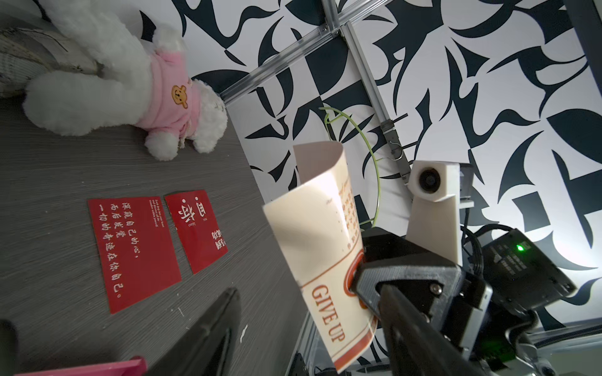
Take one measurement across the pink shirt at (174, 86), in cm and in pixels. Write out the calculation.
True span: about 14.7 cm
Edges: (165, 131), (181, 53)
Span in pixels = sqrt((181 - 165)^2 + (131 - 53)^2) = 80 px
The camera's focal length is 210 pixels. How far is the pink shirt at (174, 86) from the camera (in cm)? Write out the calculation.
Distance = focal length * true span / span in pixels = 210 * 14.7 / 80 = 38.6 cm
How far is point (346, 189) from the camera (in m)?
0.116
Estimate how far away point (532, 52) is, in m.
0.531
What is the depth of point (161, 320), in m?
0.307
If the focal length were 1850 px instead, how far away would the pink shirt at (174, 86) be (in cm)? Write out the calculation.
Distance = focal length * true span / span in pixels = 1850 * 14.7 / 80 = 339.9 cm
